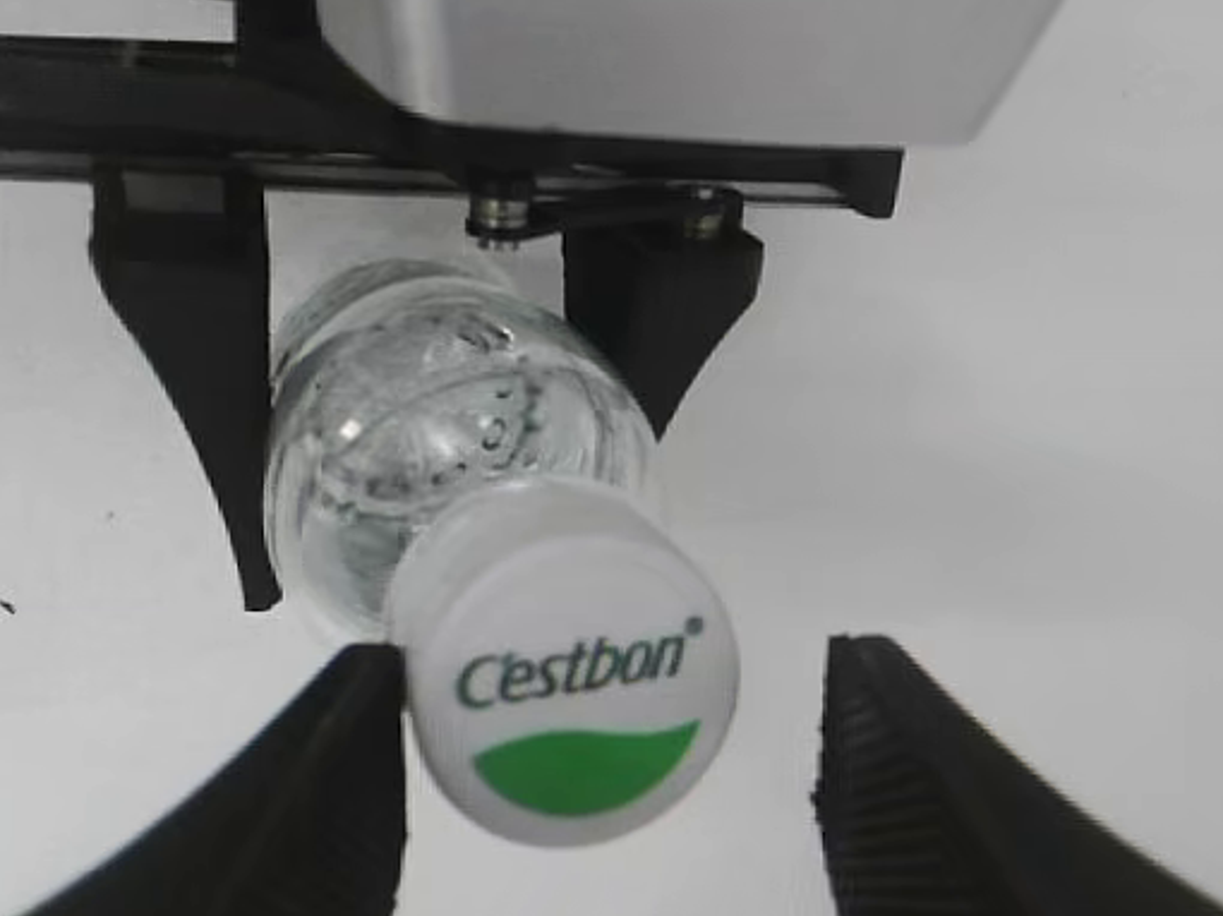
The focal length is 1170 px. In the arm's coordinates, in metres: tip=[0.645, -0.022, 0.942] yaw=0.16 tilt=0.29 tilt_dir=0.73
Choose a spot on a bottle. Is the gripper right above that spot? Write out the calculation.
Bottle: at (440, 463)
Going straight down, the gripper lands at: (623, 728)
Gap right in the image ≈ -0.013 m
Gap up in the image ≈ 0.018 m
Image right, in the arm's axes = (cos(yaw), sin(yaw)) = (cos(0.16), sin(0.16)) = (0.987, 0.159)
Image up, in the arm's axes = (-sin(yaw), cos(yaw)) = (-0.159, 0.987)
Move = gap right × image right + gap up × image up = -0.013 × (0.987, 0.159) + 0.018 × (-0.159, 0.987) = (-0.016, 0.016) m
Target = tip + move = (0.645, -0.022) + (-0.016, 0.016) = (0.629, -0.006) m
Length of the move = √((-0.016)² + 0.016²) = 0.023 m
Lined up (within 0.02 m)? 0.023 ≥ 0.02, so no
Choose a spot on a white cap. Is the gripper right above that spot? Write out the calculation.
White cap: at (571, 663)
Going straight down, the gripper lands at: (623, 728)
Gap right in the image ≈ -0.008 m
Gap up in the image ≈ 0.014 m
Image right, in the arm's axes = (cos(yaw), sin(yaw)) = (cos(0.16), sin(0.16)) = (0.987, 0.159)
Image up, in the arm's axes = (-sin(yaw), cos(yaw)) = (-0.159, 0.987)
Move = gap right × image right + gap up × image up = -0.008 × (0.987, 0.159) + 0.014 × (-0.159, 0.987) = (-0.010, 0.013) m
Target = tip + move = (0.645, -0.022) + (-0.010, 0.013) = (0.635, -0.009) m
Length of the move = √((-0.010)² + 0.013²) = 0.016 m
Lined up (within 0.02 m)? 0.016 < 0.02, so yes
